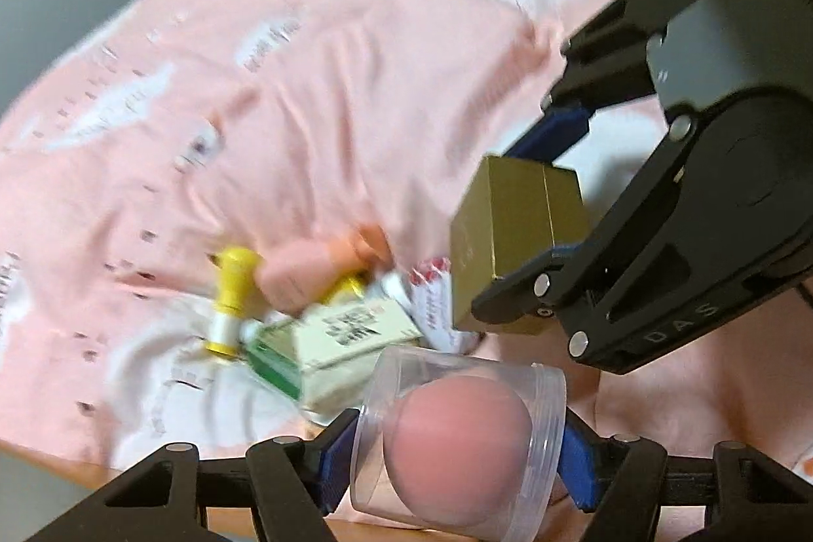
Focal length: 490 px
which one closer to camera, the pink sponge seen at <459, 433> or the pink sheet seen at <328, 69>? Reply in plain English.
Measured from the camera, the closer of the pink sponge seen at <459, 433> and the pink sheet seen at <328, 69> is the pink sponge.
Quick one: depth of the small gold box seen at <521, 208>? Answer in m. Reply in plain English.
Looking through the camera, the small gold box seen at <521, 208> is about 0.169 m away.
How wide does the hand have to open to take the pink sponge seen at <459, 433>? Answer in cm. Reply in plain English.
The breadth of the pink sponge seen at <459, 433> is about 3.6 cm.
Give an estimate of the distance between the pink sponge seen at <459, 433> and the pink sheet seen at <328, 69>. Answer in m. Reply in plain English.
The real-world distance between the pink sponge seen at <459, 433> and the pink sheet seen at <328, 69> is approximately 0.328 m.
